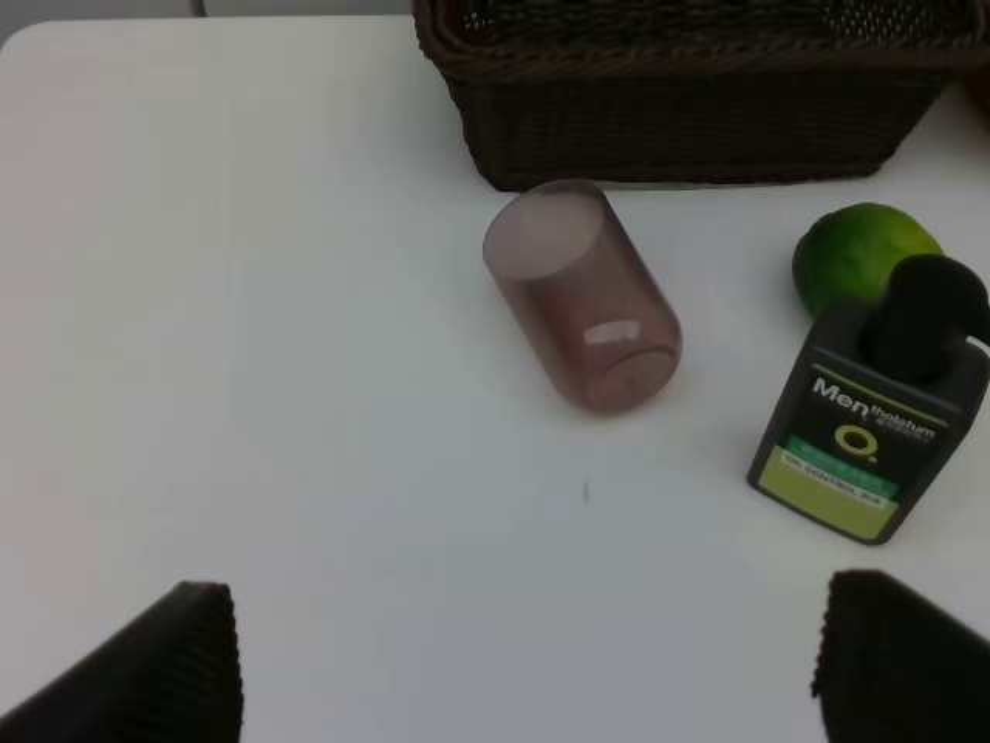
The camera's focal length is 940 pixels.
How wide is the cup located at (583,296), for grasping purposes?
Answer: I'd say 2.5in.
